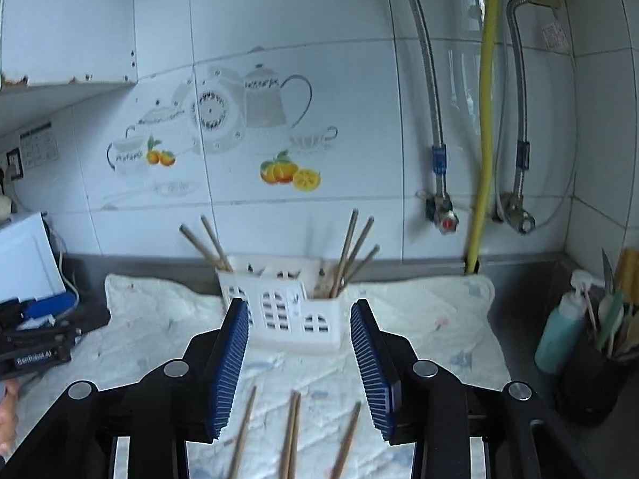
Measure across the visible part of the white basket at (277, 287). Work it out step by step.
True size ≈ 15.0 cm
Opposite edges: (280, 348), (284, 257)
Size in pixels = √((284 - 280)² + (348 - 257)²) = 91 px
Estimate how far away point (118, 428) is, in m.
0.060
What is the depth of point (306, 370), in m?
0.467
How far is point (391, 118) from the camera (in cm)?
46.9
